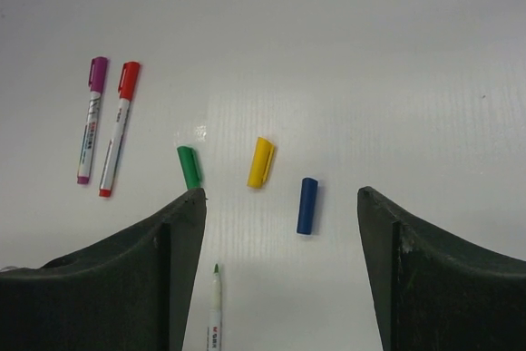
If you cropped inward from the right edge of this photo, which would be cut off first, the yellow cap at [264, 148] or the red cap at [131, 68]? the yellow cap
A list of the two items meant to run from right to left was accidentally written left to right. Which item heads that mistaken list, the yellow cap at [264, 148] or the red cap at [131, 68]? the red cap
